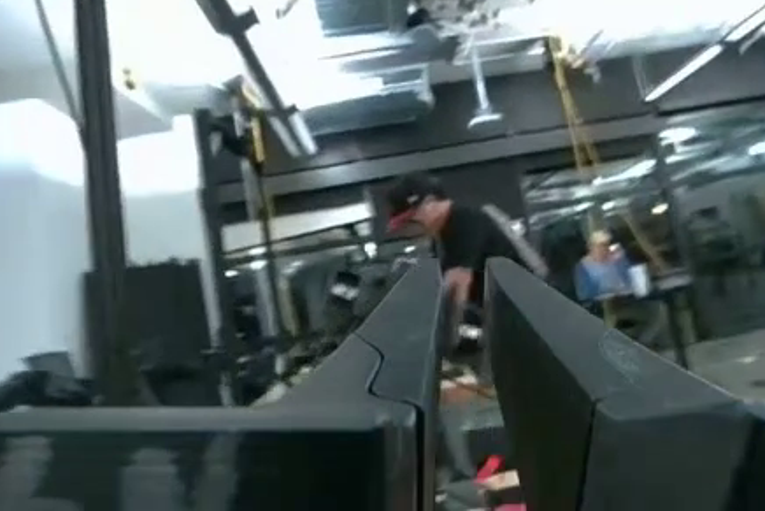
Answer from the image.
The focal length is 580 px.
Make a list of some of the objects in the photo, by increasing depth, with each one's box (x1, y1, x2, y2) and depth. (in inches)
1. wooden desk: [597, 272, 693, 369], 165.2 in
2. yellow hanging cable: [549, 37, 667, 272], 209.5 in

